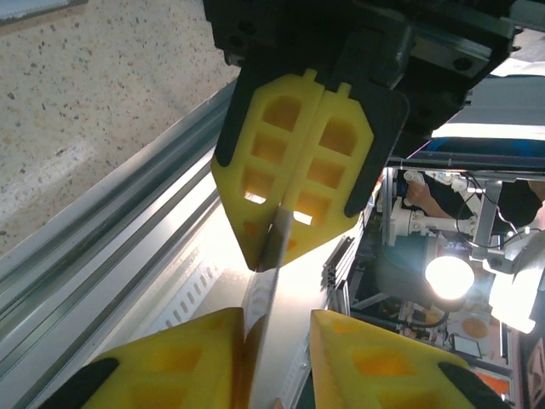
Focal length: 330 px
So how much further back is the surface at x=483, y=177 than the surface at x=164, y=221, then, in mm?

389 mm.

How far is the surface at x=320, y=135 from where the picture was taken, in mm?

100 mm.

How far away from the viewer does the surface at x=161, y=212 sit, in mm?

277 mm.

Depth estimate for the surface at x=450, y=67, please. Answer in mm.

112 mm.

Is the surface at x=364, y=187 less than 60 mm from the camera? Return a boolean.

False

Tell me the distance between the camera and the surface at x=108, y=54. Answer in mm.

217 mm.

